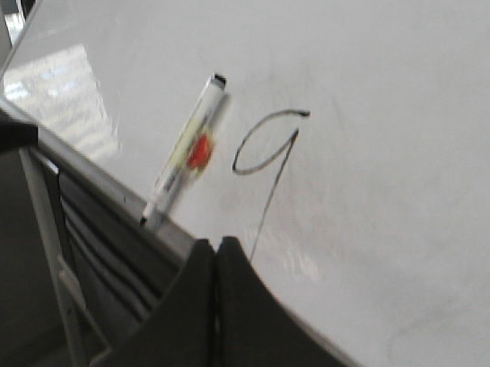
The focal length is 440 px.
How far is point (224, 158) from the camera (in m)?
0.37
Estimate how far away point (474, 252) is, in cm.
22.5
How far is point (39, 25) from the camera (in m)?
0.78
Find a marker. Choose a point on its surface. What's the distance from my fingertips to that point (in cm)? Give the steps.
Where the fingertips would meet: pixel (217, 269), depth ~ 11.7 cm
Marker: pixel (214, 91), depth ~ 38.1 cm
Ahead = object depth - fingertip depth = 38.1 - 11.7 = 26.4 cm
Right of the fingertips ~ -0.1 cm
Down from the fingertips ~ -8.3 cm
Straight-line distance = sqrt(ahead**2 + right**2 + down**2) = sqrt(26.4**2 + (-0.1)**2 + (-8.3)**2) = 27.7 cm
